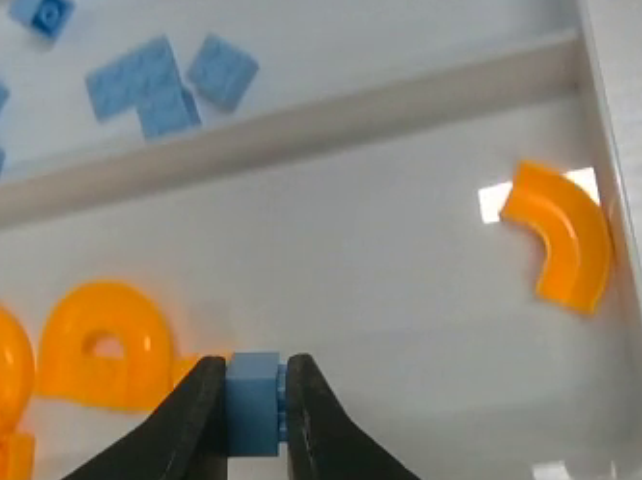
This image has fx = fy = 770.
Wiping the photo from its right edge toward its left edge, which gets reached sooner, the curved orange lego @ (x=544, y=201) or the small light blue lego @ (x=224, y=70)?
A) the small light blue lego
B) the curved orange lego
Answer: B
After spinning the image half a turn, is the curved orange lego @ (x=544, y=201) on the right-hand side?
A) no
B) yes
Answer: A
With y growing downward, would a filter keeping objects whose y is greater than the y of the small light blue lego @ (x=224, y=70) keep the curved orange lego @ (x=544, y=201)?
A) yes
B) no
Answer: A
